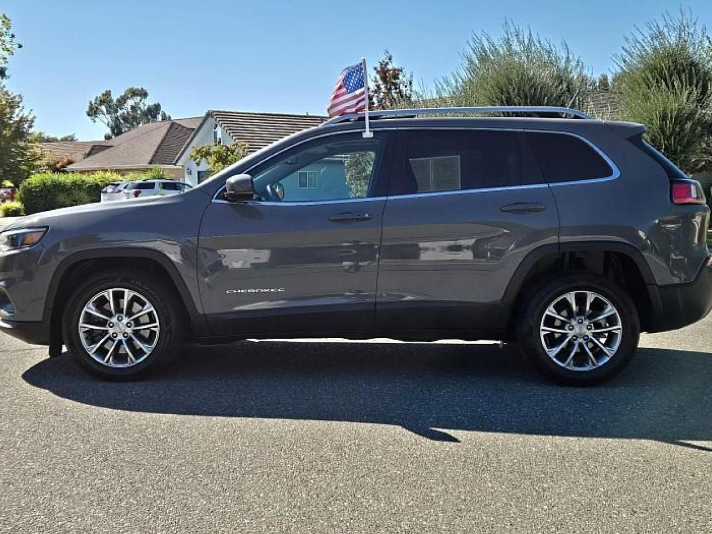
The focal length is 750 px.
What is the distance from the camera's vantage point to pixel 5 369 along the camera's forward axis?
597 centimetres

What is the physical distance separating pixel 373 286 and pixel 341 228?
47 cm

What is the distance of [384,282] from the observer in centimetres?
533

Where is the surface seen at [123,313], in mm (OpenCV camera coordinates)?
(-1698, 342, 5464)

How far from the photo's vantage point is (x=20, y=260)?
5453 mm

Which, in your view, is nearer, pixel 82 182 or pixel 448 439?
pixel 448 439

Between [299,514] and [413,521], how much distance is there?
0.51 m

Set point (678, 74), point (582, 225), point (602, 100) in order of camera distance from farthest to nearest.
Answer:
point (602, 100)
point (678, 74)
point (582, 225)

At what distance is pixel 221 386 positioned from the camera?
17.8 ft

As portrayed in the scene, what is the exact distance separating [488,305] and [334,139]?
1.66 metres

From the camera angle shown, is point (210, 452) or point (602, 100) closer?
point (210, 452)

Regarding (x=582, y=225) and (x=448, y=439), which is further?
(x=582, y=225)

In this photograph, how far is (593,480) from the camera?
3679 mm

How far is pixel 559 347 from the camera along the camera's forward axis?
5.34 metres

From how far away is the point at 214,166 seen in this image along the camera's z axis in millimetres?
27557

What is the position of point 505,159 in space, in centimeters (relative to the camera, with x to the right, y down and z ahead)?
(109, -79, 549)

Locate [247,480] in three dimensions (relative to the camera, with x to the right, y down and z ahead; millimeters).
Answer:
(-539, 1062, 3709)

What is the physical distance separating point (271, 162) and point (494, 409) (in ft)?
7.80

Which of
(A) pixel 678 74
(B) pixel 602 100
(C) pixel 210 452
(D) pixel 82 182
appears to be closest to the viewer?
(C) pixel 210 452

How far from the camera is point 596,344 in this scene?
5.34m

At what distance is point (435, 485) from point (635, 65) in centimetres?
1855

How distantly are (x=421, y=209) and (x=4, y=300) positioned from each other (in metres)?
3.16

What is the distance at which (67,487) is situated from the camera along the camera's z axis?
362cm
